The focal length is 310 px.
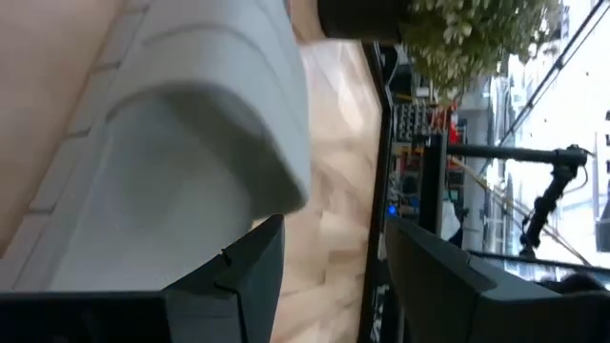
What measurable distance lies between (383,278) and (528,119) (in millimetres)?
3951

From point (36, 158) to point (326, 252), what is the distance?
33.7cm

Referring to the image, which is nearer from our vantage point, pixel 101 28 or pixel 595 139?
pixel 101 28

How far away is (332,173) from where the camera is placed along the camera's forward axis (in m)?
0.40

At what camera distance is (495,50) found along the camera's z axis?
255 mm

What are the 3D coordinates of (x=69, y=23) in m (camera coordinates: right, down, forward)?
(-0.088, -0.056, 0.113)

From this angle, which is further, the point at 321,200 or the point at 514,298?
the point at 321,200

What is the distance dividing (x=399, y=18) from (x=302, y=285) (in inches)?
10.93

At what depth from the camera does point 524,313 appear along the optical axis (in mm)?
47

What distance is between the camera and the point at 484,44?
25.0 cm

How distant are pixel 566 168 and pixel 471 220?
2.69 m

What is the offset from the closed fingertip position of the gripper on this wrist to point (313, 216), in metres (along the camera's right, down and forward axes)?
(-0.004, 0.029, 0.241)

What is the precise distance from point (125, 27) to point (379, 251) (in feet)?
2.10

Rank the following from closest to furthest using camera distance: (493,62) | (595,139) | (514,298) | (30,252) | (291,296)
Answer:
(514,298) < (30,252) < (493,62) < (291,296) < (595,139)

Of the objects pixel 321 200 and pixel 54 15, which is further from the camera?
pixel 321 200

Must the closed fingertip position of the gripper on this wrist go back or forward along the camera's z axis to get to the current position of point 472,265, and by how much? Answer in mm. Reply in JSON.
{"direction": "back", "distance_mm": 41}

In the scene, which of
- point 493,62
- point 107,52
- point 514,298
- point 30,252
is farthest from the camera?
point 493,62

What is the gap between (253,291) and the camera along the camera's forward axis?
67 mm

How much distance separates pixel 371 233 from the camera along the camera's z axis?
66.8 centimetres

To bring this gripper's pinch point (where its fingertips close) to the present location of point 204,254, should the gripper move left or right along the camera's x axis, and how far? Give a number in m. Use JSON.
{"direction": "left", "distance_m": 0.060}

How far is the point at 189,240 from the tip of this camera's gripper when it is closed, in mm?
72

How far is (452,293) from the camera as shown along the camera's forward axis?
0.07 meters

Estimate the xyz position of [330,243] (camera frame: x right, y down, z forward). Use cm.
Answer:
(3.0, 9.4, 41.9)

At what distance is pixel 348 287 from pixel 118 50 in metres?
0.49

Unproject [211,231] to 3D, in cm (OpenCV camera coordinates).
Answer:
(-4.6, 2.7, 14.8)

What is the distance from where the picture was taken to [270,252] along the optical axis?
0.266ft

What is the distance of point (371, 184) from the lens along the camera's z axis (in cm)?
67.0
